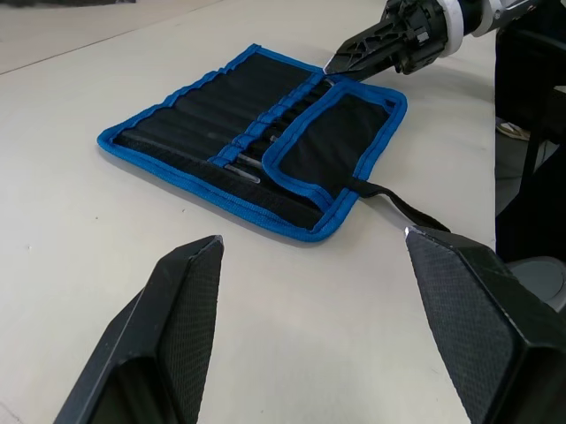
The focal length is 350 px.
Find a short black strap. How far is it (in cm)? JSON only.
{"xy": [366, 189], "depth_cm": 22.6}
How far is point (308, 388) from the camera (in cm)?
14.7
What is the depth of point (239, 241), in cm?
19.7
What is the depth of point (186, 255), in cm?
8.0
